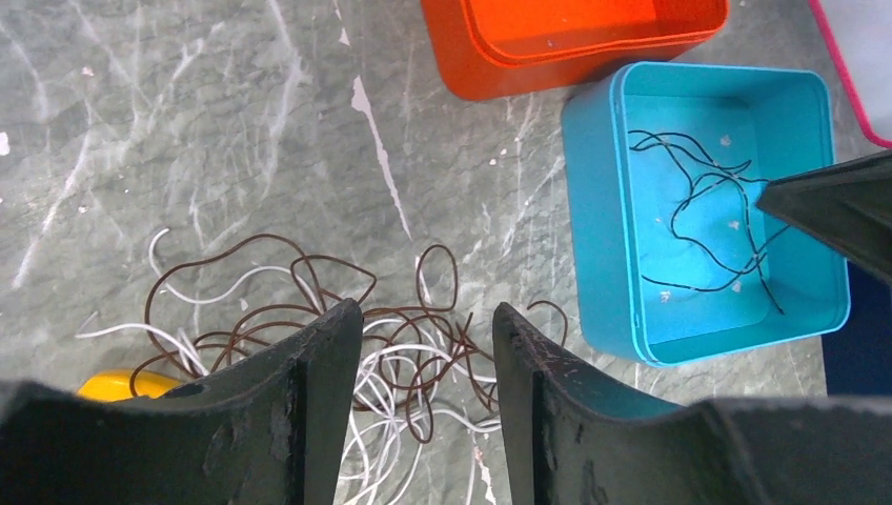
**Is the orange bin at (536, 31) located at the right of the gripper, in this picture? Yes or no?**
Yes

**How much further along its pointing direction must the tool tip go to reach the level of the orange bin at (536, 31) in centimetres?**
23.3

